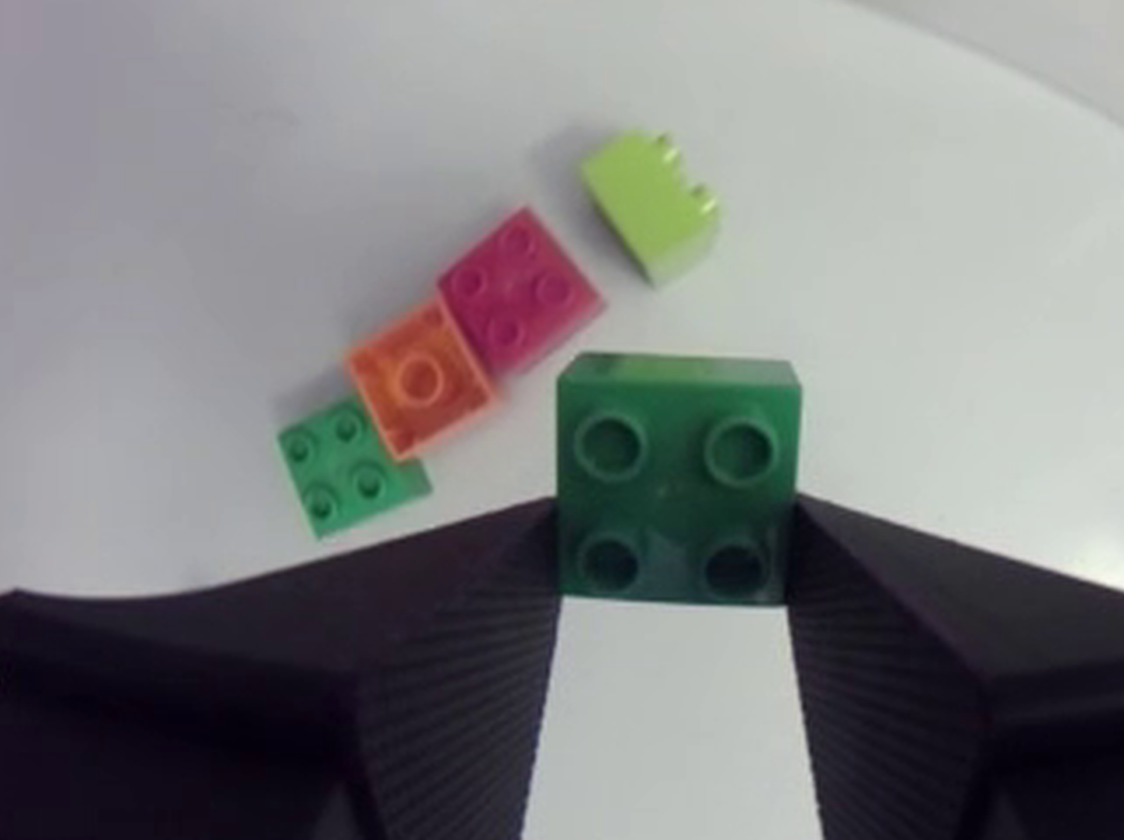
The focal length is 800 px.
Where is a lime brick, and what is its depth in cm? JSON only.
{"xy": [649, 204], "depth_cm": 18.7}
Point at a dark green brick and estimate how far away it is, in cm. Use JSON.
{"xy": [684, 474], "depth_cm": 9.6}
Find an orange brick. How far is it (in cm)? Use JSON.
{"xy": [418, 372], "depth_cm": 19.7}
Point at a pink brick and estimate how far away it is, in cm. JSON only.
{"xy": [519, 288], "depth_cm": 19.7}
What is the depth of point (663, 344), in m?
0.214
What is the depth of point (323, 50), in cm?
23.0
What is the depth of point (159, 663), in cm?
3.7
